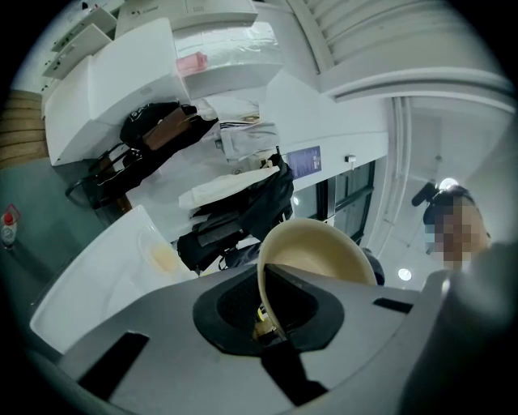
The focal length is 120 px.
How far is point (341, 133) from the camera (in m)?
1.30
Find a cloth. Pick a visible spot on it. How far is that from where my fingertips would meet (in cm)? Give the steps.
Where the fingertips would meet: at (269, 261), depth ≈ 11.0 cm
Cloth: at (223, 186), depth ≈ 66.5 cm
Ahead = object depth - fingertip depth = 66.5 - 11.0 = 55.5 cm
Right of the fingertips ≈ -22.0 cm
Down from the fingertips ≈ -15.9 cm
Distance = sqrt(ahead^2 + right^2 + down^2) = sqrt(55.5^2 + (-22.0)^2 + (-15.9)^2) = 61.8 cm
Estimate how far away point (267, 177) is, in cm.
79.4
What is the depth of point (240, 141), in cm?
67.0
